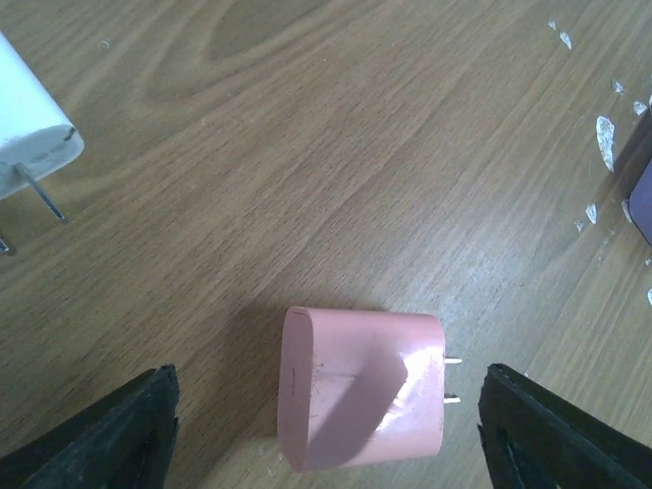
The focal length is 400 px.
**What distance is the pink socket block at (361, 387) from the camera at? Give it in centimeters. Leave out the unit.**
10.4

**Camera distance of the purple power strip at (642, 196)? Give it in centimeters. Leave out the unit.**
19.0

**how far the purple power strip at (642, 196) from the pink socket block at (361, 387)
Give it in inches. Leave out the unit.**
7.0

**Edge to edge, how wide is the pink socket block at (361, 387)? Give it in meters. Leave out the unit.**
0.048

